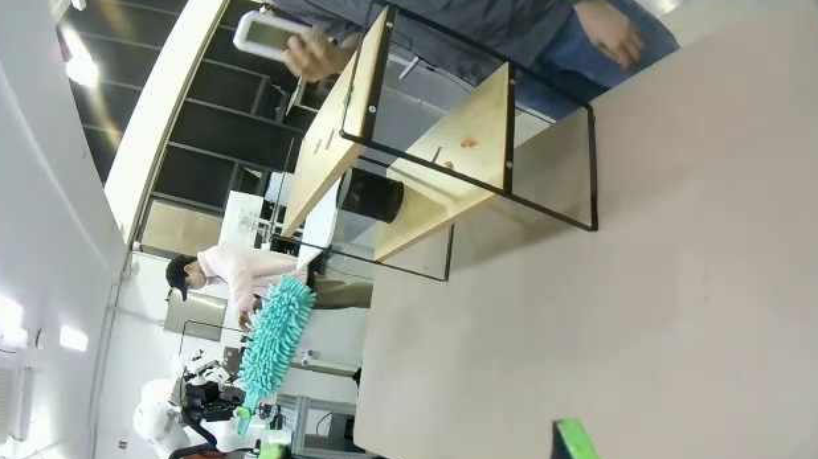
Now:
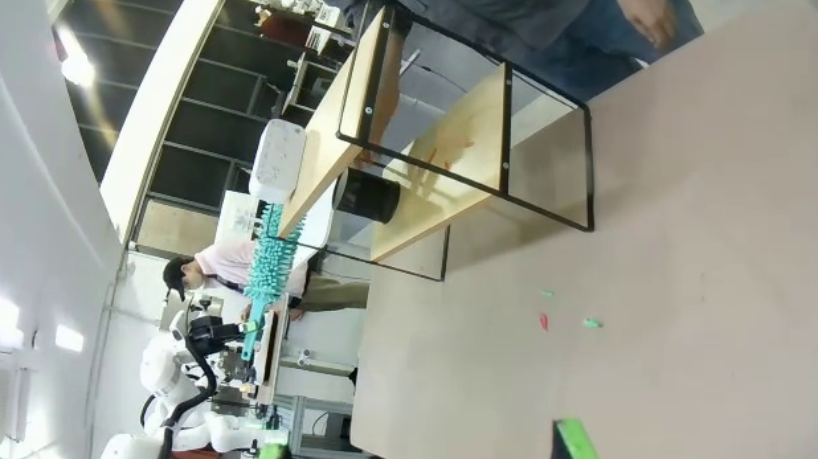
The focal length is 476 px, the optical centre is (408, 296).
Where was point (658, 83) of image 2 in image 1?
[657, 86]
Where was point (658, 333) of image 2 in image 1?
[661, 333]
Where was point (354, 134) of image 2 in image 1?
[357, 133]
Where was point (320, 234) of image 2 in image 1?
[324, 234]
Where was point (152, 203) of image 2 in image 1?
[156, 203]
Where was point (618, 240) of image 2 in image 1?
[622, 239]
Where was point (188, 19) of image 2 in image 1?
[192, 19]
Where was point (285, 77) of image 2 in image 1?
[289, 77]
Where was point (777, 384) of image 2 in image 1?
[781, 384]
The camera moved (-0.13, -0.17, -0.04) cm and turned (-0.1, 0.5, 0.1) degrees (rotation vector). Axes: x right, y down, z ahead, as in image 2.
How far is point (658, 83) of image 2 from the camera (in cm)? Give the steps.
In image 1: (657, 86)
Lens distortion: too large to triangulate
Depth by eye: about 52.3 cm
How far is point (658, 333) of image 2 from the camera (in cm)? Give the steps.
In image 1: (661, 333)
Lens distortion: too large to triangulate
Depth by eye: about 47.5 cm
